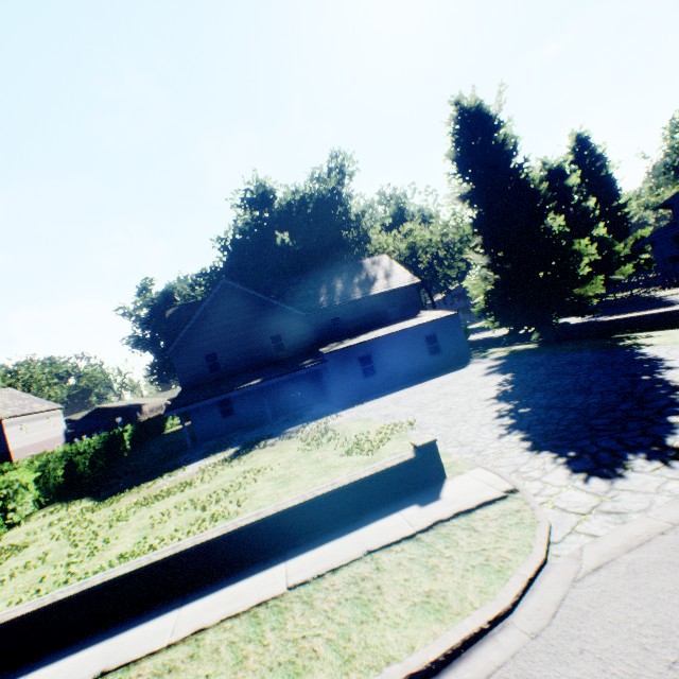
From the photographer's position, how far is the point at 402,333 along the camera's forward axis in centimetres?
2338

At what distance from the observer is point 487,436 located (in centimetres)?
905

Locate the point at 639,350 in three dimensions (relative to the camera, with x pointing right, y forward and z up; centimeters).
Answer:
(1132, 1283, -42)

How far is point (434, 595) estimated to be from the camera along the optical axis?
13.8ft

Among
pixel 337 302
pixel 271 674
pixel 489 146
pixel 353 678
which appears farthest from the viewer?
pixel 337 302

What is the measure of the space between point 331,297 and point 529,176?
15.8 meters

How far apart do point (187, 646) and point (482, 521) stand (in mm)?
4606

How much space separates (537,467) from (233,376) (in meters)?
21.7

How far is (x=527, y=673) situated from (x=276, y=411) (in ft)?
78.9

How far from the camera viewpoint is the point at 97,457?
2528 centimetres

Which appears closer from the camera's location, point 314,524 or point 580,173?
point 314,524

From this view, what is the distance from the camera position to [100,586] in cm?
582

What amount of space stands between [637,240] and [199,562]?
66.8 metres

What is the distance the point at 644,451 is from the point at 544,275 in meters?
16.3

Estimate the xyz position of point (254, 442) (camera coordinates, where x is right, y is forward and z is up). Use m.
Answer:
(-4.45, 17.70, -5.39)

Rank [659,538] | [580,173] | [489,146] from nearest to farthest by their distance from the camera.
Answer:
1. [659,538]
2. [489,146]
3. [580,173]

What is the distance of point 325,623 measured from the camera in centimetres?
432

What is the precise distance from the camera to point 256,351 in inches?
1033

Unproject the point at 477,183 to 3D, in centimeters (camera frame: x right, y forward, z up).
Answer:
(821, 2014, 928)

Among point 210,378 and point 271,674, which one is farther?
point 210,378

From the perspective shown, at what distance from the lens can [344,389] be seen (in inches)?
877

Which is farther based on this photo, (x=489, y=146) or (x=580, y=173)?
(x=580, y=173)

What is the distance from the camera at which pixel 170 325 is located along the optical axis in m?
27.7
